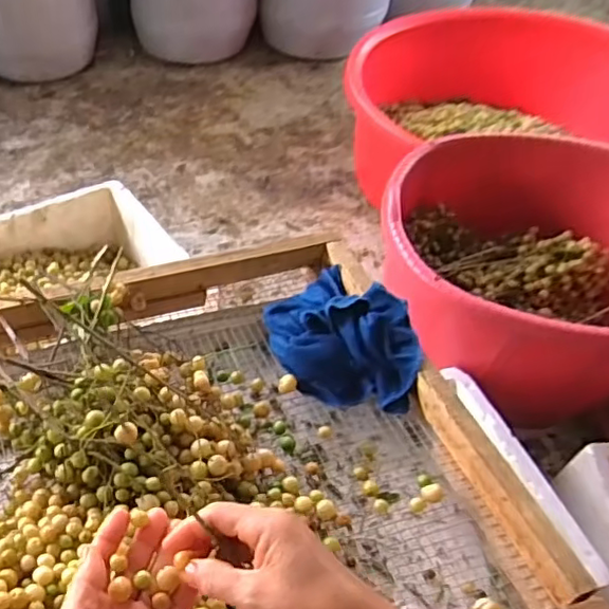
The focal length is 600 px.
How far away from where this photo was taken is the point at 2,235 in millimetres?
885

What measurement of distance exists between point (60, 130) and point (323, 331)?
1.167m

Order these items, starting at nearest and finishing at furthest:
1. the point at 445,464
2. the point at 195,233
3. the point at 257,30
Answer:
the point at 445,464
the point at 195,233
the point at 257,30

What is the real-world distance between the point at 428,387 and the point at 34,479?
0.368 metres

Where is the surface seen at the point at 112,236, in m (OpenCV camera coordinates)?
(-0.329, -0.112, 1.014)

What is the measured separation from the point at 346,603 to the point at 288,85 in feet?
5.248

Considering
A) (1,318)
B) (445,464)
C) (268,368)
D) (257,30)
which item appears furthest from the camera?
(257,30)

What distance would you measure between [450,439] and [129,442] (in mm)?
286

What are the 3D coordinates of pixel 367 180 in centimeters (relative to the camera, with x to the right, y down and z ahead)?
(9.8, -22.5, 135.0)

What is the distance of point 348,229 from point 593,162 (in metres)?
0.409

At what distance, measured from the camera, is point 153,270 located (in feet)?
2.093

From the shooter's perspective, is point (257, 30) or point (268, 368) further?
point (257, 30)

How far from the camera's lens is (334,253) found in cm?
71.8

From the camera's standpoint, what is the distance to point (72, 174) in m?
1.387

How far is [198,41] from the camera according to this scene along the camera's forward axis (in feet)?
5.683

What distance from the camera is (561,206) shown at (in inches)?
47.54

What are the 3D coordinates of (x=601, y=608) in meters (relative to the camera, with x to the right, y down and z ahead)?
(0.210, 0.226, 0.468)

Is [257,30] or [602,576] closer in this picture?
[602,576]

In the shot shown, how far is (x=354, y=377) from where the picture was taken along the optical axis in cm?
60.6

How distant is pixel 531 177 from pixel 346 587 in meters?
1.030

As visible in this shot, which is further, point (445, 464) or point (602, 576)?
point (602, 576)

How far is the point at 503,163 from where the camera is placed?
124.0cm

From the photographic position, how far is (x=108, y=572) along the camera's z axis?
332mm
